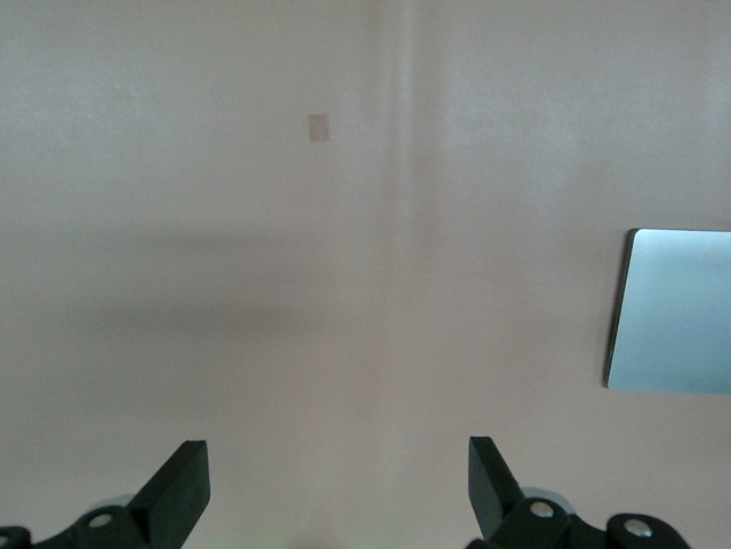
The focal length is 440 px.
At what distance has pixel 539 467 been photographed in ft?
2.00

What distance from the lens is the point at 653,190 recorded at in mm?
519

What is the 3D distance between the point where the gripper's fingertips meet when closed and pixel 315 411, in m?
0.45

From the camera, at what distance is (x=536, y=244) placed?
0.54m

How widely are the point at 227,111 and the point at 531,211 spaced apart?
372mm

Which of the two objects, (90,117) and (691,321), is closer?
(90,117)

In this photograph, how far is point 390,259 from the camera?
54.1cm

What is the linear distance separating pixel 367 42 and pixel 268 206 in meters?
0.21

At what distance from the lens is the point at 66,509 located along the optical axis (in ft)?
2.07

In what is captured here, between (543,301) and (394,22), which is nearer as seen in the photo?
(394,22)

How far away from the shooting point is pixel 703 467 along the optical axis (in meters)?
0.61

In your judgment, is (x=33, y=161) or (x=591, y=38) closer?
(x=591, y=38)

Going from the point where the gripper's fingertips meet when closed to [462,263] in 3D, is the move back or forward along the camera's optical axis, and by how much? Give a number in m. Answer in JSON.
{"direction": "forward", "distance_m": 0.378}

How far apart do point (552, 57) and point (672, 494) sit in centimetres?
60.6

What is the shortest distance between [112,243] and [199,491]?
0.49 meters

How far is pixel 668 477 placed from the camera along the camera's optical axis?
0.61 meters

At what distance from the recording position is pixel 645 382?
572 mm

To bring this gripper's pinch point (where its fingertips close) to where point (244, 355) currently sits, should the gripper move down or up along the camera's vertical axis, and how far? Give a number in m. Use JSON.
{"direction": "down", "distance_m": 0.035}

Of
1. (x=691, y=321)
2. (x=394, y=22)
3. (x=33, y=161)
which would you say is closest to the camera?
(x=394, y=22)

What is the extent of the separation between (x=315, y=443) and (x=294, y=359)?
0.410 ft

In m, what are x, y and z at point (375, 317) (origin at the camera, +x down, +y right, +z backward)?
(0.048, 0.008, -0.559)

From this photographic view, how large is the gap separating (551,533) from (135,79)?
1.885 ft

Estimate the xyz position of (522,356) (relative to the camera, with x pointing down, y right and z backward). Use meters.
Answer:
(0.099, 0.198, -0.570)

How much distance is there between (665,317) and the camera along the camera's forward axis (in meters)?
0.55

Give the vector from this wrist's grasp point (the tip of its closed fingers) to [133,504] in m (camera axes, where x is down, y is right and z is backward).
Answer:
(-0.003, -0.052, 0.049)

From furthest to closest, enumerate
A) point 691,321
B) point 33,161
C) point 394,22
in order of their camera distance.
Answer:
point 691,321
point 33,161
point 394,22

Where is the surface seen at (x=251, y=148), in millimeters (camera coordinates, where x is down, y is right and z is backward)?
(-152, -136, -511)
